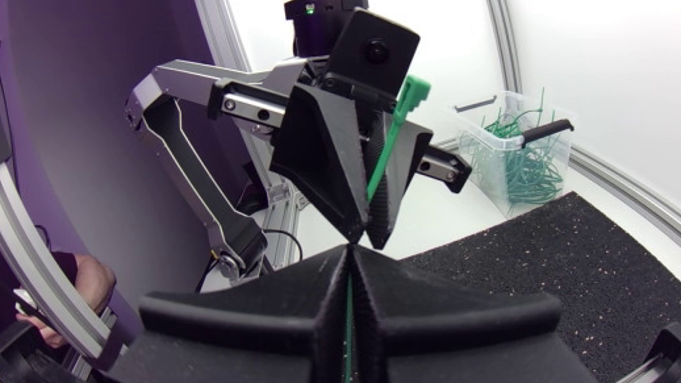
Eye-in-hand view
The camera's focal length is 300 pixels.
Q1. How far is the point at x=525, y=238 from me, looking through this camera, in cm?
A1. 43.0 cm

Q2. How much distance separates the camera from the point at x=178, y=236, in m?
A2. 1.563 m

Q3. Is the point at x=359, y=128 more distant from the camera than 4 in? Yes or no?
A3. yes

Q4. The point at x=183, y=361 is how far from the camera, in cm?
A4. 3.4 cm

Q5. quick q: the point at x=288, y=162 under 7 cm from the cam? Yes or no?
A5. no

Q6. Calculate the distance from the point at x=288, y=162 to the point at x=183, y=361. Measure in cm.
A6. 12.7 cm

